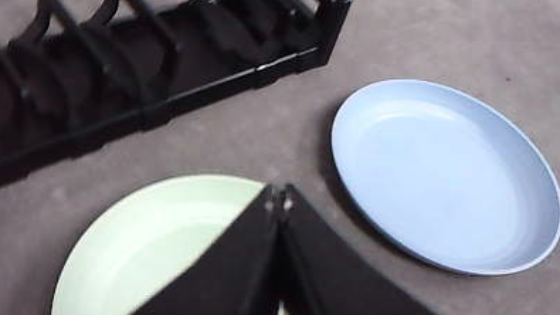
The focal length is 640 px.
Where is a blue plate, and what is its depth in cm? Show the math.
Pixel: (445, 176)
Edges: (338, 110), (554, 248)
Span in the image = √((554 - 338)² + (248 - 110)²) = 256 px
Real span ≈ 20.1 cm
Depth = focal length × real span / span in the image = 640 × 20.1 / 256 = 50.2 cm
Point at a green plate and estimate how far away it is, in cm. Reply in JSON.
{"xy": [162, 253], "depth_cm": 43.4}
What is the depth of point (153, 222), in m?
0.44
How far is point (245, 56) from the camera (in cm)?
57.8
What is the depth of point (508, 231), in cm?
52.7
